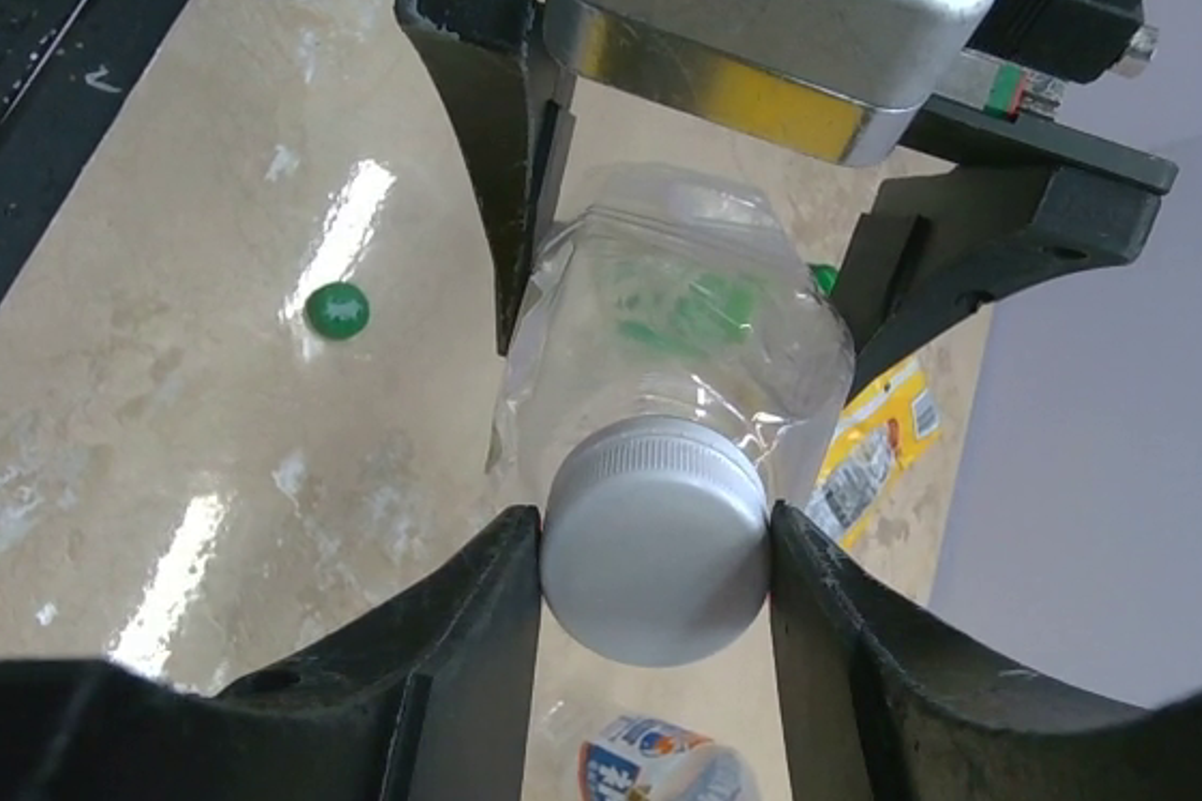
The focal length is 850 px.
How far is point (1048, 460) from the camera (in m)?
0.757
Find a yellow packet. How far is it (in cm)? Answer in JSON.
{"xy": [887, 430], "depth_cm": 69.8}
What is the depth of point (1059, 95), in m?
0.144
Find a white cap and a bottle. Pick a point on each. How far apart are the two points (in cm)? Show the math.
White cap: at (657, 529), depth ≈ 13.9 cm
Bottle: at (657, 795), depth ≈ 40.0 cm
Difference across the image ≈ 16.0 cm
Depth difference = 40.0 - 13.9 = 26.1 cm
Total distance = √(difference across the image² + depth difference²) = √(16.0² + 26.1²) = 30.6 cm
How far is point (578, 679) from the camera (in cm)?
53.6
